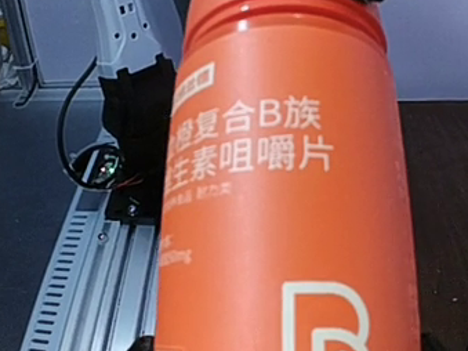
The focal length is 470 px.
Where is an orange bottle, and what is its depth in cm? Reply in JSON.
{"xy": [289, 333], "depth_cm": 6.2}
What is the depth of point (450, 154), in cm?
61.5
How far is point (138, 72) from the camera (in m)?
0.474
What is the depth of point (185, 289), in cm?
7.0
